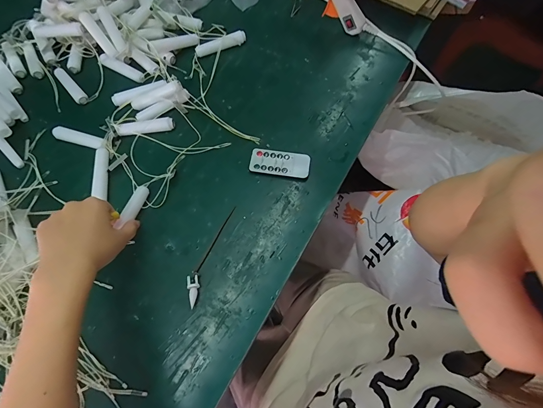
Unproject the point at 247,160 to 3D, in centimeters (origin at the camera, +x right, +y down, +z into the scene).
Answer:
(-3.6, -6.4, 42.2)

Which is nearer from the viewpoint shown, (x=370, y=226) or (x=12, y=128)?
(x=12, y=128)

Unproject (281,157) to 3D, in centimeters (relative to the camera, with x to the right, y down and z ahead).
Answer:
(1.4, -6.7, 41.8)

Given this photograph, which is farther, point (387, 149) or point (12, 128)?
point (387, 149)

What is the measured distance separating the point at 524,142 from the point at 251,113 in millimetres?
702

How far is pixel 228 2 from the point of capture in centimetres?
55.8

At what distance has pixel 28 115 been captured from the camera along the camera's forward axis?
1.517 feet

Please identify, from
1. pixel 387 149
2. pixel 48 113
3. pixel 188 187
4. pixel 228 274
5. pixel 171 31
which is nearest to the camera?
pixel 228 274

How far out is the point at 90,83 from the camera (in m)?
0.480

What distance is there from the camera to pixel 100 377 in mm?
322

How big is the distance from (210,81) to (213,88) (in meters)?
0.018

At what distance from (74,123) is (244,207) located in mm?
326

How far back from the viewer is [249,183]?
41.1 cm

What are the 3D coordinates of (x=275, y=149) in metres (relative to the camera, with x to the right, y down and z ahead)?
(0.005, -0.080, 0.428)

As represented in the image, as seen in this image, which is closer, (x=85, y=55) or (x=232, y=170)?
(x=232, y=170)

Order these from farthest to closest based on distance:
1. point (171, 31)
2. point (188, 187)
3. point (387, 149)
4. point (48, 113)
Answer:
point (387, 149) → point (171, 31) → point (48, 113) → point (188, 187)

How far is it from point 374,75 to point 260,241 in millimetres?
337

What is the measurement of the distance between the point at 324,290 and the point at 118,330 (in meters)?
0.387

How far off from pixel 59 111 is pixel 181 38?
0.239 m

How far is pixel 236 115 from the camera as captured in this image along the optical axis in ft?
1.487

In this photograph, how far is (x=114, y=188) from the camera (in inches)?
16.12

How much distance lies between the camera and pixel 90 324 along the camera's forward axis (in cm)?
34.4

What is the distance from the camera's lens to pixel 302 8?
0.541m
